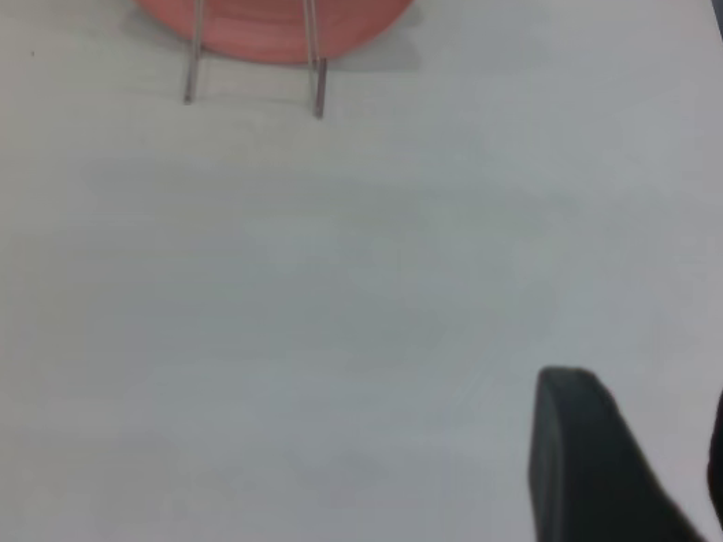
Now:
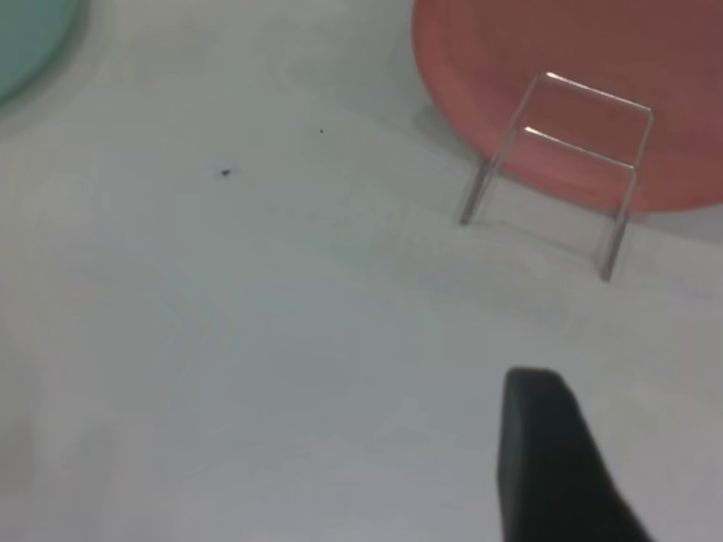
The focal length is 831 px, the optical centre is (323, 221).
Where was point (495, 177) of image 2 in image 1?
[204, 56]
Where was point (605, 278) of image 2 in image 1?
[319, 116]
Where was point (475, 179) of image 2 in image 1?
[189, 65]
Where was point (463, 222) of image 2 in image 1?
[187, 100]
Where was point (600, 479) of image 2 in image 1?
on the gripper
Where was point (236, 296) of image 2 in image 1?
out of view
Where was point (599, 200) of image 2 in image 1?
[297, 55]
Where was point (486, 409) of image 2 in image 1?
[244, 243]
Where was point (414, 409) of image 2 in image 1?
[181, 262]
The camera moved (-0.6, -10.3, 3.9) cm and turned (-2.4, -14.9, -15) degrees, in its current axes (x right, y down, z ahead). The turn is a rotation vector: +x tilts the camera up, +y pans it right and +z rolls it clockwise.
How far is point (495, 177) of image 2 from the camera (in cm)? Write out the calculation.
Match in image 1: (204, 56)
Lens distortion: small
Without the rotation = (204, 56) rotated by (2.4, 14.9, 15) degrees = (471, 22)
Shift in y = 22 - 177 = -155 px
Pixels from centre = 22 - 221 = -199 px
Depth = (focal length * move down - pixels from centre * move ahead) / shift = (831 * (-10.3) - (-199) * 3.9) / (-155) = (-8559.3 - (-776.1)) / (-155) = -7783.2 / (-155) = 50.2 cm
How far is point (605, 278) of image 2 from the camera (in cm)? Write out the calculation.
Match in image 1: (319, 116)
Lens distortion: small
Without the rotation = (319, 116) rotated by (2.4, 14.9, 15) degrees = (572, 108)
Shift in y = 108 - 278 = -170 px
Pixels from centre = 108 - 221 = -113 px
Depth = (focal length * move down - pixels from centre * move ahead) / shift = (831 * (-10.3) - (-113) * 3.9) / (-170) = (-8559.3 - (-440.7)) / (-170) = -8118.6 / (-170) = 47.8 cm
